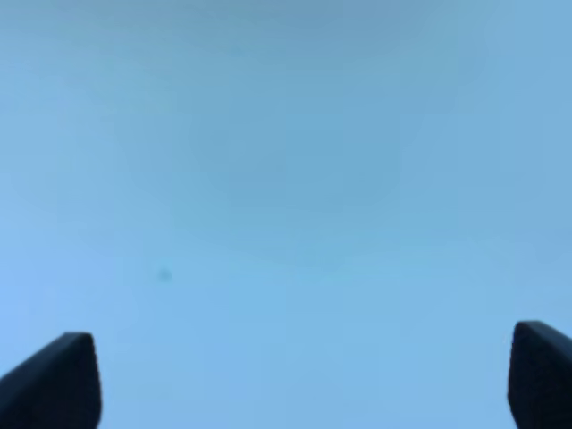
Prompt: what depth is the spot at pixel <109, 220> at
Response: 31.4 centimetres.

Prompt: Please determine how far apart the spot at pixel <24, 166> and the spot at pixel <138, 84> are.
Response: 7.8 centimetres.

Prompt: Is the spot at pixel <138, 84> at less than 10 centimetres from the camera? True or false?
Response: False.

Prompt: How far back from the lens is the spot at pixel <251, 378>?
Response: 33.2 centimetres.

Prompt: Let me know the depth of the spot at pixel <24, 166>.
Response: 30.6 centimetres.

Prompt: Checking: how far is the spot at pixel <347, 234> from my camera right now?
Response: 32.4 centimetres.

